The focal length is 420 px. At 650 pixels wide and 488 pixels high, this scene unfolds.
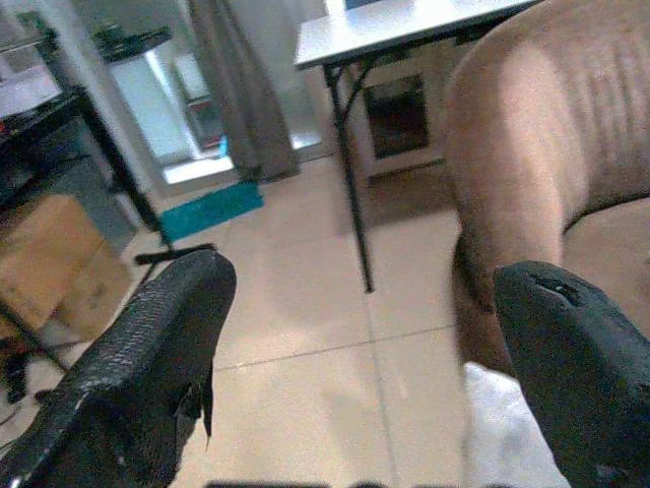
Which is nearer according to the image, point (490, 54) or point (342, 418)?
point (490, 54)

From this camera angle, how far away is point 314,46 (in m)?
1.001

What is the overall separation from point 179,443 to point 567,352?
0.070 meters

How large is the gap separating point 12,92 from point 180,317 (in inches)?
62.49

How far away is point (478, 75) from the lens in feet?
2.259

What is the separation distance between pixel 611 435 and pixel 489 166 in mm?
580

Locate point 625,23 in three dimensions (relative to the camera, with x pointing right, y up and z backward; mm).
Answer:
(518, 388, -730)

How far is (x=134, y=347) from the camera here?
6.2 centimetres

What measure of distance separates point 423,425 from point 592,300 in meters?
0.965

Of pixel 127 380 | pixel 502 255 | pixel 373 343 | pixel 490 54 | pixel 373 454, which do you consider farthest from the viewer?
pixel 373 343

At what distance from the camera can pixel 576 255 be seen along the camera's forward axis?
0.737 meters

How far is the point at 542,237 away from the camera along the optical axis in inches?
23.65

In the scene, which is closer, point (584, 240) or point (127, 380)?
point (127, 380)

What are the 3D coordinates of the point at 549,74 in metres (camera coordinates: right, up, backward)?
(0.377, 0.291, -0.712)

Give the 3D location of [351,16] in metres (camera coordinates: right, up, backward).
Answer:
(0.063, 0.699, -1.272)

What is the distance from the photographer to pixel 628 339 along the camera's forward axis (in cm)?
6.6

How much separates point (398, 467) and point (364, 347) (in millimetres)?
328

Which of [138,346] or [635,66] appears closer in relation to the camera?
[138,346]

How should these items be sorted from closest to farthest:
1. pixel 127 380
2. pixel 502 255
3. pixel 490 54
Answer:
pixel 127 380 < pixel 502 255 < pixel 490 54

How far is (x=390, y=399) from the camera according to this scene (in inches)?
39.40

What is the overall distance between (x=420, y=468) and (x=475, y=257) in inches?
19.81

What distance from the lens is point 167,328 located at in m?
0.069

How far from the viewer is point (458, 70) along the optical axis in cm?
73.9
